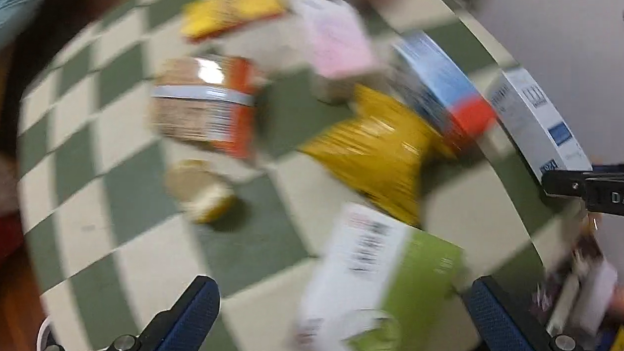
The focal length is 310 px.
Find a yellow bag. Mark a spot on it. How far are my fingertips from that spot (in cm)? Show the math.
Where the fingertips would meet: at (342, 269), depth: about 13.1 cm
Yellow bag: at (380, 150), depth: about 18.5 cm
Forward = object depth - fingertip depth = 18.5 - 13.1 = 5.4 cm
Right of the fingertips: about 2.3 cm
Down from the fingertips: about -5.9 cm
Straight-line distance = sqrt(forward^2 + right^2 + down^2) = sqrt(5.4^2 + 2.3^2 + (-5.9)^2) = 8.3 cm
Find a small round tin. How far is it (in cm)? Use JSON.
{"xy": [202, 191], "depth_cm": 21.1}
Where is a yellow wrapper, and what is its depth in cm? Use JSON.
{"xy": [231, 13], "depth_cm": 25.7}
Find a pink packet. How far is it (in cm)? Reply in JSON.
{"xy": [335, 36], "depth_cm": 22.1}
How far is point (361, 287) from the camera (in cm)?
15.1
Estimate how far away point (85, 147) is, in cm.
23.1
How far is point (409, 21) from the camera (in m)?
0.272
